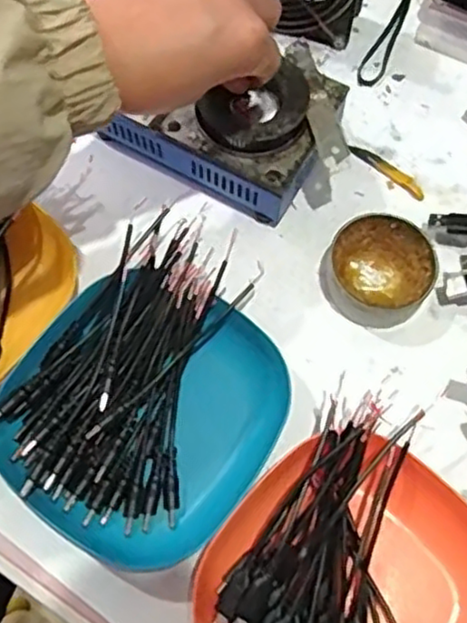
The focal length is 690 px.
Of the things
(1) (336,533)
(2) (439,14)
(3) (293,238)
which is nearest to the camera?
(1) (336,533)

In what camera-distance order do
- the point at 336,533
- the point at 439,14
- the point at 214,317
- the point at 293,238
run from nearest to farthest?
1. the point at 336,533
2. the point at 214,317
3. the point at 293,238
4. the point at 439,14

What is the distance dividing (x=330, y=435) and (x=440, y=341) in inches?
3.97

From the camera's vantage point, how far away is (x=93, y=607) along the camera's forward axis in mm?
362

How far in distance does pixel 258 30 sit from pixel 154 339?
0.174 meters

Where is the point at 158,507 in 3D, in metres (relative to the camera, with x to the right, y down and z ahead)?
(-0.039, 0.102, 0.373)

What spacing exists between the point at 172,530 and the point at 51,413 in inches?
3.45

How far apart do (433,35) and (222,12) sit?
0.251 metres

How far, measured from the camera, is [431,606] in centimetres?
35.4

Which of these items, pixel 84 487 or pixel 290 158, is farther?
pixel 290 158

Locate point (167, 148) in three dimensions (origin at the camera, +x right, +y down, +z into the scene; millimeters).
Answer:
(-41, -102, 422)

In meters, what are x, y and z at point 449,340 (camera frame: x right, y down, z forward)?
(0.130, 0.017, 0.411)

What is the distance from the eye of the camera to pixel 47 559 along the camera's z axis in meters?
0.371

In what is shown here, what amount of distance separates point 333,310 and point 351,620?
16.6cm

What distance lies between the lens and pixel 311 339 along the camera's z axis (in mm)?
414

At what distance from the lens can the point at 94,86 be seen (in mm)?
292

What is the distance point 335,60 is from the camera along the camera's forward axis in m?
0.486

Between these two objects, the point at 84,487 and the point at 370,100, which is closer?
the point at 84,487

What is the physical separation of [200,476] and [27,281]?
0.158 metres

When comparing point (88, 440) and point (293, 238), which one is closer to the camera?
point (88, 440)

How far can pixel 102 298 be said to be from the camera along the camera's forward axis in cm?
39.0

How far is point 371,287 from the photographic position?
0.422 metres

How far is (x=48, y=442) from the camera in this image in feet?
1.181
